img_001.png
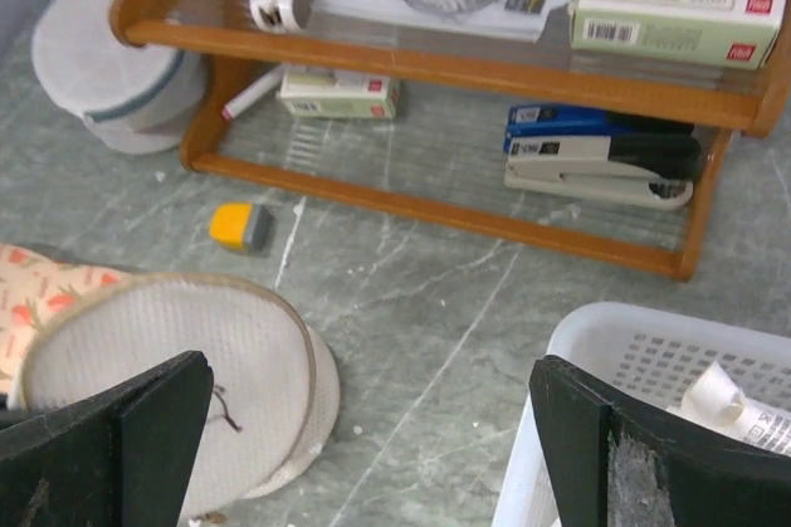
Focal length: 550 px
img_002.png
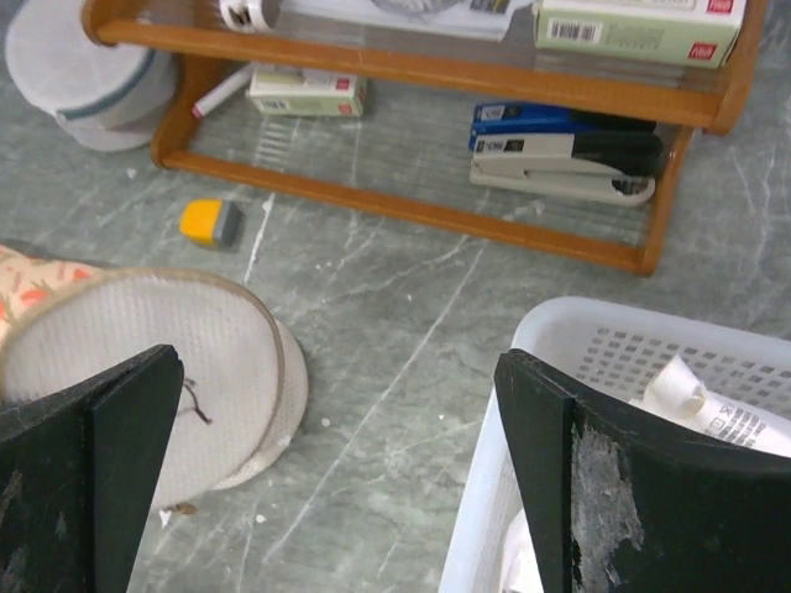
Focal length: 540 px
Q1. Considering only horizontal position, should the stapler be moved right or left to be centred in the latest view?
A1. left

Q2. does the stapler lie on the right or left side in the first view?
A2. right

